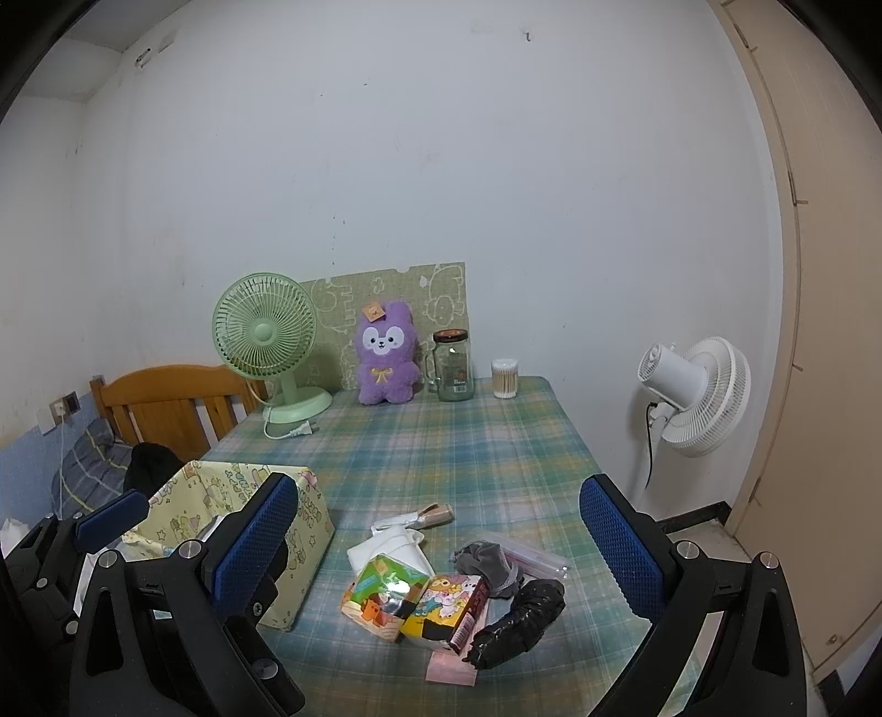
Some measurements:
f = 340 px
If you measured from the camera, would the yellow patterned fabric box or the white fan be closer? yellow patterned fabric box
How wide does the purple plush toy measure, in inches? 4.8
Longest side of the purple plush toy — how long, in inches? 7.3
What is the depth value of the purple plush toy, in inches? 28.1
How far are the yellow patterned fabric box near x=206, y=488 and the white fan near x=703, y=386 from each other, in inches? 36.6
